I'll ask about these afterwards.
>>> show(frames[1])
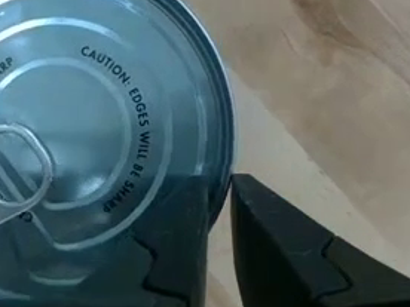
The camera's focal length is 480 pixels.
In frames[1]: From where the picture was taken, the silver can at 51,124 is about 4.8 in away.
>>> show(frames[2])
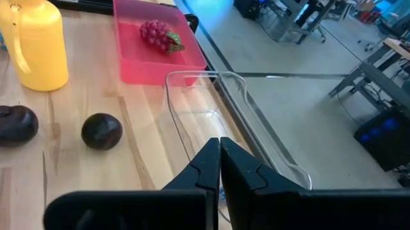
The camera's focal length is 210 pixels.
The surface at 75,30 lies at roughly 19.0 in from the camera.
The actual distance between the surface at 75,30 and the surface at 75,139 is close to 11.7 in.
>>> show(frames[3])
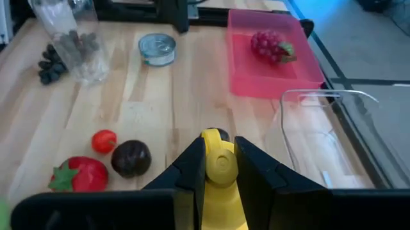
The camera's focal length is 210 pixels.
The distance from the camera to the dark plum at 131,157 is 11.6 in.
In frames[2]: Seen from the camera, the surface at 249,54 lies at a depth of 102.7 in.
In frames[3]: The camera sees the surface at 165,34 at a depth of 19.7 in.
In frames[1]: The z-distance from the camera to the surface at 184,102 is 4.9 in.
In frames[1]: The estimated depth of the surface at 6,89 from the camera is 4.8 in.
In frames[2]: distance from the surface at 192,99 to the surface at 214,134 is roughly 3.9 in
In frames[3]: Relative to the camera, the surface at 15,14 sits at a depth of 20.1 in.
